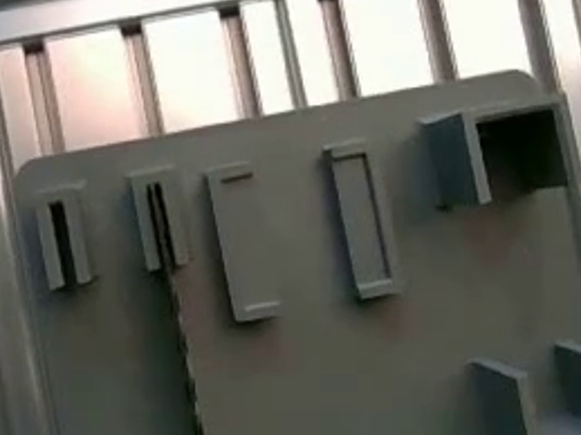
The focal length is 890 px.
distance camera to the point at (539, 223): 368 mm
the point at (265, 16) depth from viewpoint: 355 mm
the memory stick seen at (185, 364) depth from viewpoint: 336 mm
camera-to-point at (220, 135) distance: 344 mm
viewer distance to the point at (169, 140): 341 mm
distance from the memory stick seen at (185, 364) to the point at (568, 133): 160 mm
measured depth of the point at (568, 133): 330 mm
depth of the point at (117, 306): 339 mm
